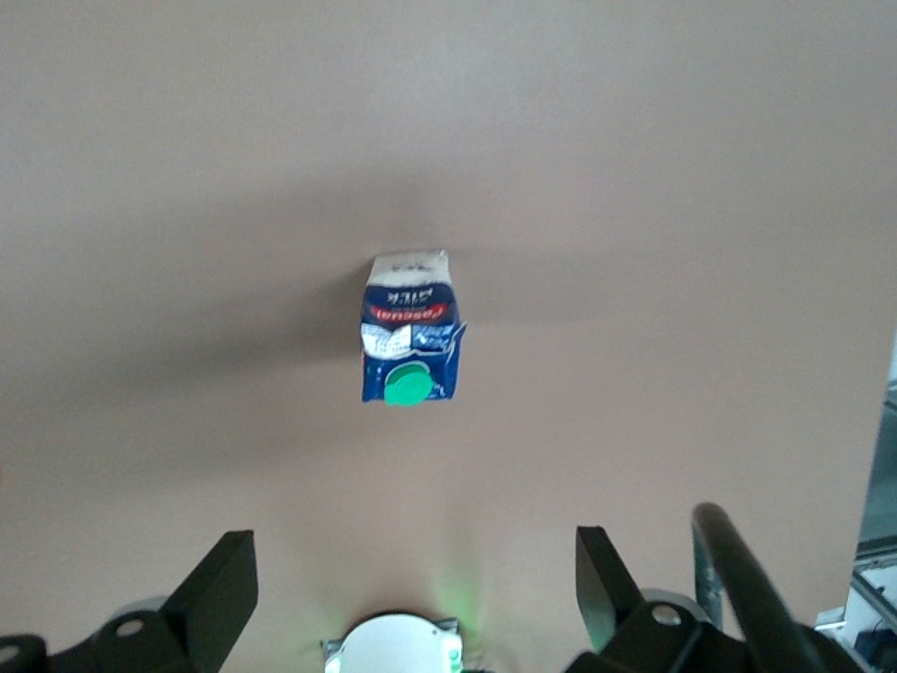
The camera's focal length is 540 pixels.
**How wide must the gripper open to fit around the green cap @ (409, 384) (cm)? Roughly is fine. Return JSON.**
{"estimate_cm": 3}

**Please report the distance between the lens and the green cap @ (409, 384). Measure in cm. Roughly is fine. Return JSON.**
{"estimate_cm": 38}

